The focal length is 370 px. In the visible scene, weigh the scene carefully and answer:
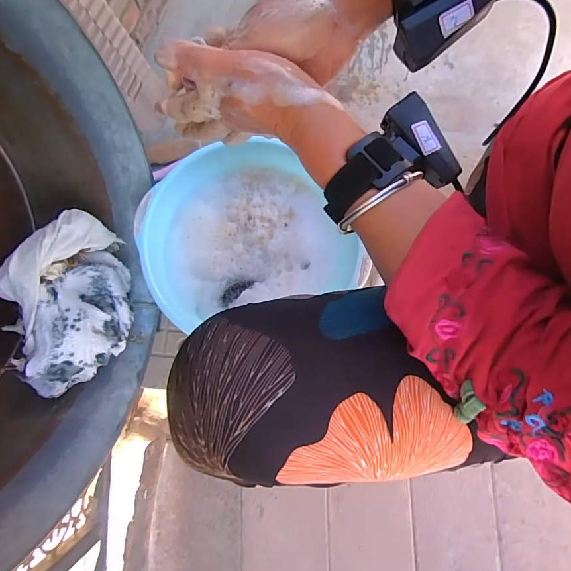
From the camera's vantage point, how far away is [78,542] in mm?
751

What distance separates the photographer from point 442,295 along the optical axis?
207 millimetres

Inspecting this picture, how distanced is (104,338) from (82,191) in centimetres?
25.0

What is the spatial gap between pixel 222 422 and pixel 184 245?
0.447 m

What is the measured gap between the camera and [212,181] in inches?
24.47

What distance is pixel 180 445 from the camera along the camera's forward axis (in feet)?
0.680

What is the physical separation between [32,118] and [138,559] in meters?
1.046

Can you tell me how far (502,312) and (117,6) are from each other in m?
1.245

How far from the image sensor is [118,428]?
53.8cm

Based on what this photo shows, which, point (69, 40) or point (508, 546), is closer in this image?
point (69, 40)

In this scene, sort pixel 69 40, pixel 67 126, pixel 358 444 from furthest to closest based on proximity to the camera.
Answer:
pixel 67 126
pixel 69 40
pixel 358 444

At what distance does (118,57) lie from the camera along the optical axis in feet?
3.092

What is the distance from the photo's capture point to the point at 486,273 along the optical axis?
0.674 feet

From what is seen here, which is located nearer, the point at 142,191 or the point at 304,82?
the point at 304,82

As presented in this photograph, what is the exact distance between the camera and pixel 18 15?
388mm

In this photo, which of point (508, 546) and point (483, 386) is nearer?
point (483, 386)

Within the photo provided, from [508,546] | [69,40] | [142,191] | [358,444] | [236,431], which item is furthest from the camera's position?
[508,546]

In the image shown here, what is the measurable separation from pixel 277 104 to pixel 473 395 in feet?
0.719

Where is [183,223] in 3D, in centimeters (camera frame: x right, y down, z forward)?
(-16.5, -10.1, 59.9)

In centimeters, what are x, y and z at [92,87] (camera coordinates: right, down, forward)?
(-25.9, -26.6, 49.0)

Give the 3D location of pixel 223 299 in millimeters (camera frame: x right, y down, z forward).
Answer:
(-101, 22, 604)

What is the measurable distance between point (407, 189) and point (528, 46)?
4.860 feet

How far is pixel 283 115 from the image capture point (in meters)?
0.256
